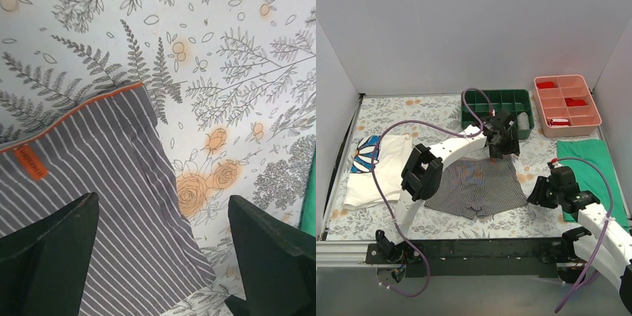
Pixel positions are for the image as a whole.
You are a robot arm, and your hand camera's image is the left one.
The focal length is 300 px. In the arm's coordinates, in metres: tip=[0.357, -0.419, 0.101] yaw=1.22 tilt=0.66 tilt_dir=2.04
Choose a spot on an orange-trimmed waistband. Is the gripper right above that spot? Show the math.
Orange-trimmed waistband: pixel (42, 135)
Where the gripper would land: (113, 151)
Gap right in the picture: about -0.045 m
Gap up in the picture: about 0.020 m
Picture right, in the arm's axes = (cos(yaw), sin(yaw)) = (cos(1.22), sin(1.22)) = (0.344, 0.939)
Picture up, in the arm's axes = (-sin(yaw), cos(yaw)) = (-0.939, 0.344)
Move = gap right * picture right + gap up * picture up = -0.045 * (0.344, 0.939) + 0.020 * (-0.939, 0.344) = (-0.034, -0.035) m
New position = tip + move = (0.357, -0.419) + (-0.034, -0.035) = (0.323, -0.454) m
Length of the move = sqrt((-0.034)^2 + (-0.035)^2) = 0.049 m
Lined up (within 0.02 m)? 0.049 >= 0.02, so no
